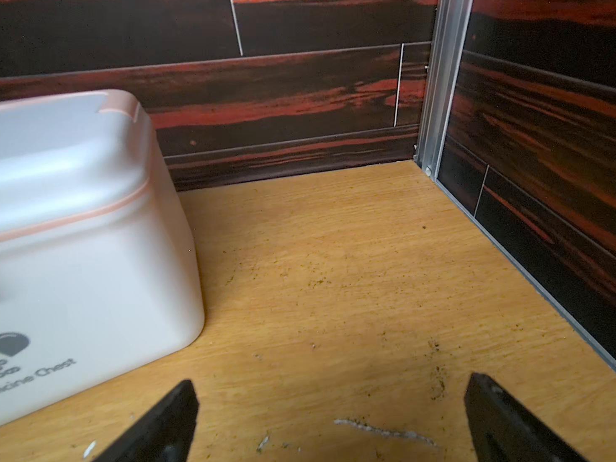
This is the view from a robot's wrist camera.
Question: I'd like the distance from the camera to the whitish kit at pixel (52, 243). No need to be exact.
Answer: ~15 cm

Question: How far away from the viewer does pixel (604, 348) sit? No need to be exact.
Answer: ~25 cm

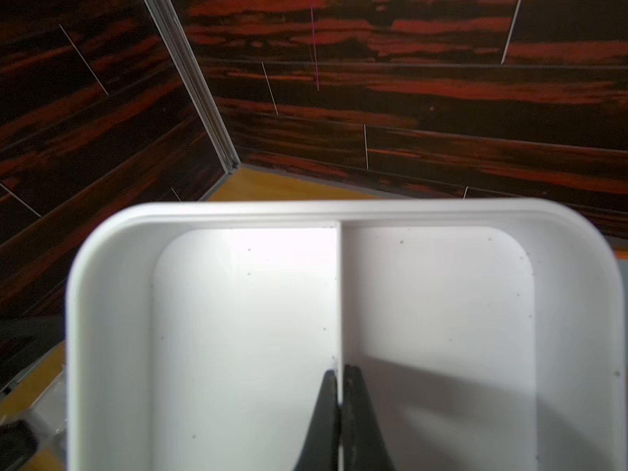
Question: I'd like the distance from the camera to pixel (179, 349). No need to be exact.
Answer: ~11 cm

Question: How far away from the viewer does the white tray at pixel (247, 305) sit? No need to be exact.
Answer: ~11 cm

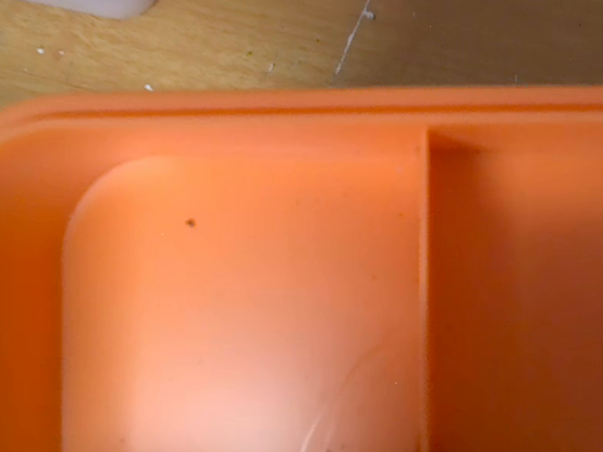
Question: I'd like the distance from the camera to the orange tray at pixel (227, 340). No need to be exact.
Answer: ~12 cm

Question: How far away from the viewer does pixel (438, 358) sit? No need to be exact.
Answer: ~11 cm

